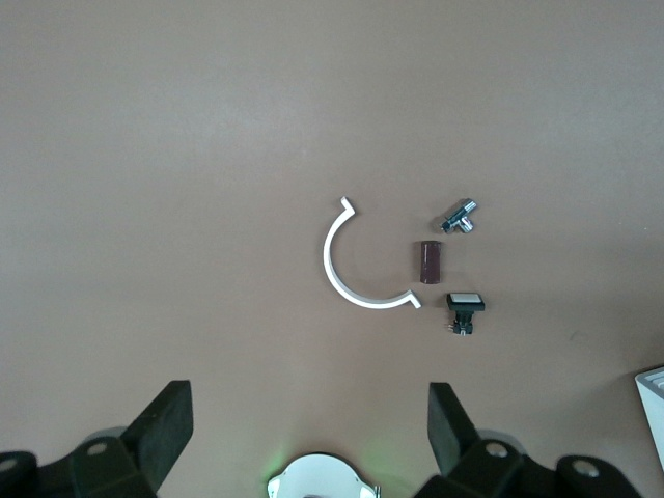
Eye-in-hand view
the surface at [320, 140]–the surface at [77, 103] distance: 38.0 cm
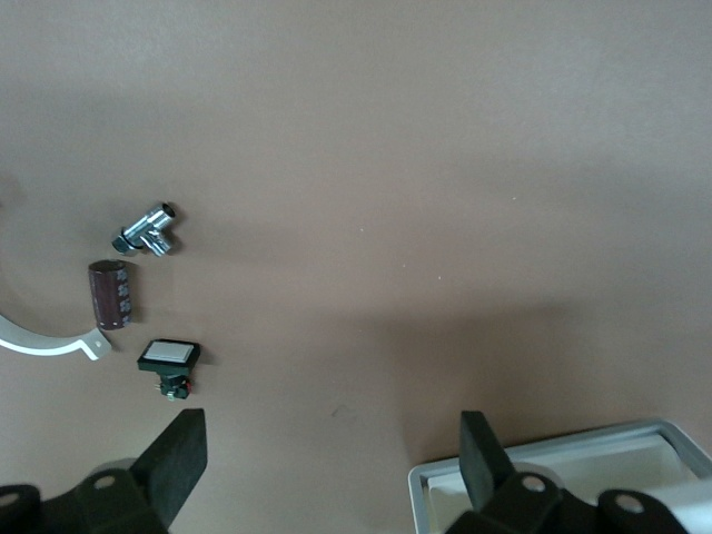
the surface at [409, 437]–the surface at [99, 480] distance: 41.2 cm
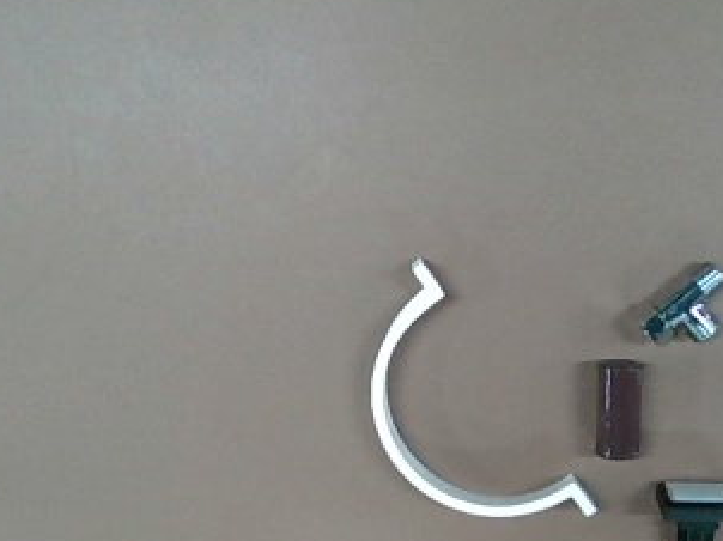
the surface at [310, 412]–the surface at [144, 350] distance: 12.1 cm
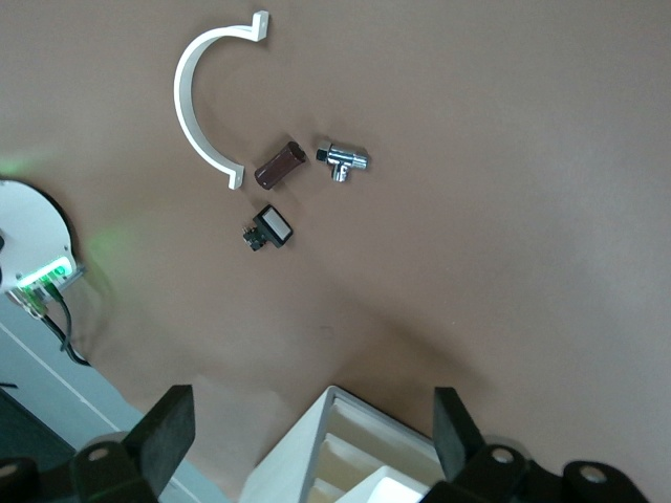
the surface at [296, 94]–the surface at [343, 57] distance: 6.7 cm
